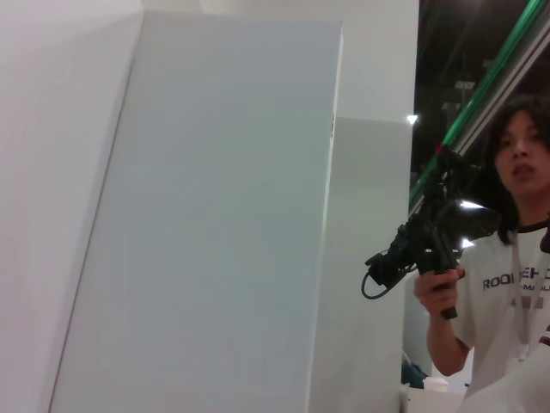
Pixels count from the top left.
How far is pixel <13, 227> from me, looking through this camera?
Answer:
About 65.4 centimetres.
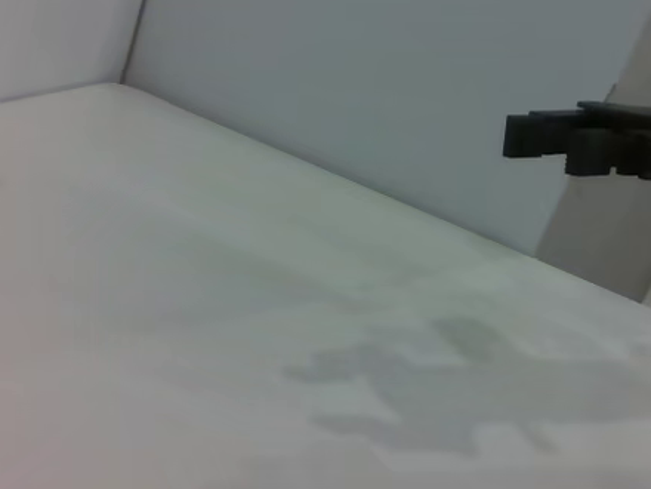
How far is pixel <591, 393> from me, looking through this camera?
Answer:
About 54.5 centimetres.
